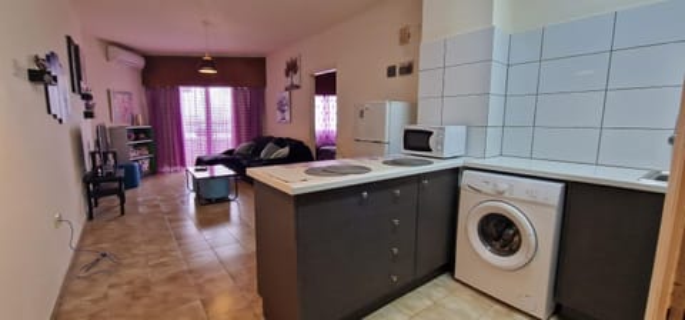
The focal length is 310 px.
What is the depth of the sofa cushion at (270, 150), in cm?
557.2
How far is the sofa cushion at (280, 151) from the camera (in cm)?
529.7
